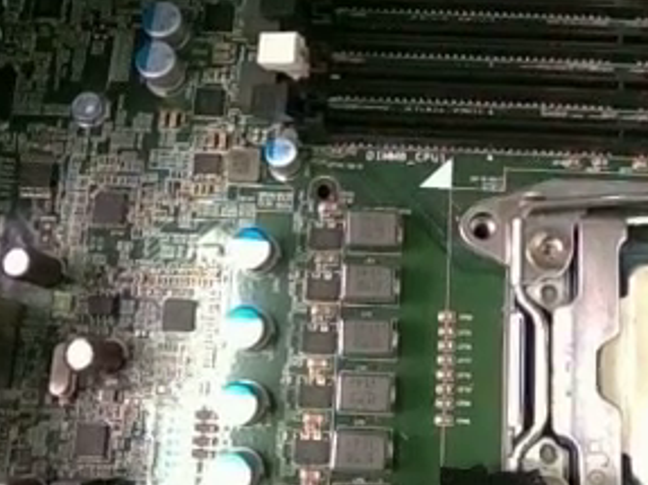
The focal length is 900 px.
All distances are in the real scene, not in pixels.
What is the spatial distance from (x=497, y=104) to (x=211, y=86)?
0.060 metres

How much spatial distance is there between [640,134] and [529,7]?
0.035 metres

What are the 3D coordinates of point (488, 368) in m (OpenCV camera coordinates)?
(0.032, 0.024, 0.172)

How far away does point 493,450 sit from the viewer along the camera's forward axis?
17.0cm

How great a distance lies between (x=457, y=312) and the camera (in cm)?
17.5

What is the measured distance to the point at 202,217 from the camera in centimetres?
18.4

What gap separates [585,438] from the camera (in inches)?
6.36

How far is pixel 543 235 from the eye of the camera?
6.67 inches

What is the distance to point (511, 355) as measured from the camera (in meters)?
0.168

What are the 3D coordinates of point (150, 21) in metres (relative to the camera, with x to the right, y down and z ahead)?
(-0.035, -0.045, 0.185)

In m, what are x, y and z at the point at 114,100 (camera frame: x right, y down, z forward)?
(-0.043, -0.030, 0.191)

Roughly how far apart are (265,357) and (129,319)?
0.092 ft

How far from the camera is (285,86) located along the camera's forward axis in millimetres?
167

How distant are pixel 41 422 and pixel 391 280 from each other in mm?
72

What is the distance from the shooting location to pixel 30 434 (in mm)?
181

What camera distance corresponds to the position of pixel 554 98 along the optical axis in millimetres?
178

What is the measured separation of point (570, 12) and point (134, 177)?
3.80 inches

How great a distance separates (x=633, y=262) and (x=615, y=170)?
21 millimetres
